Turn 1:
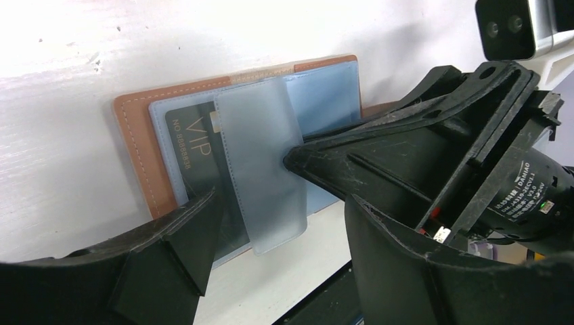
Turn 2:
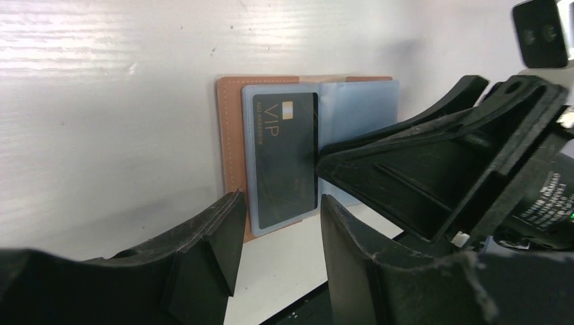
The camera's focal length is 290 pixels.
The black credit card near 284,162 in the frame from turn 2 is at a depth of 20 cm.
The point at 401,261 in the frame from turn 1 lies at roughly 7 cm from the camera.
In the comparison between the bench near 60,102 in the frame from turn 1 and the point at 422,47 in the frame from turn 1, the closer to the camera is the bench near 60,102 in the frame from turn 1.
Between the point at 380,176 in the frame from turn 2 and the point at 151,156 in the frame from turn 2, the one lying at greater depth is the point at 380,176 in the frame from turn 2.
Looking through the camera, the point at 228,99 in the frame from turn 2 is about 17 cm away.
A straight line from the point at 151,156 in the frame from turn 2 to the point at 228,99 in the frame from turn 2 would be 5 cm long.
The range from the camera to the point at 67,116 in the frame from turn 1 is 12 cm.
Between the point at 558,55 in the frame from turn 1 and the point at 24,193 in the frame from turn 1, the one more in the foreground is the point at 24,193 in the frame from turn 1.
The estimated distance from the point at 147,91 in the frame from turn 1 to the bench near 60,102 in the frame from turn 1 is 3 cm.
